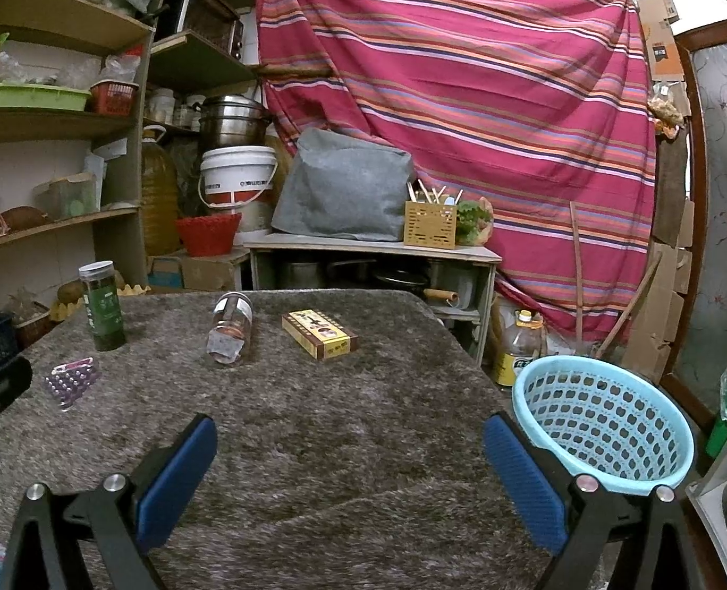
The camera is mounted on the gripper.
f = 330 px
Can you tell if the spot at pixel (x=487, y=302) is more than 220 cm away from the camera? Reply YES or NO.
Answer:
NO
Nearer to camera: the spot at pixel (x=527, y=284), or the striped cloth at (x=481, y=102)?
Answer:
the striped cloth at (x=481, y=102)
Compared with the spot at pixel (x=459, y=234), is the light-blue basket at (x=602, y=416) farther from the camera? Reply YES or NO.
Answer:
NO
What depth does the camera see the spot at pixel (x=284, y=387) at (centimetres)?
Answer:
33.2 cm
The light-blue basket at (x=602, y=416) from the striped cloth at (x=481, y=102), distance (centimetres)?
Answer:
121.1 cm
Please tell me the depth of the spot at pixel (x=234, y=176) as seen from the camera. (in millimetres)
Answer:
1061 mm
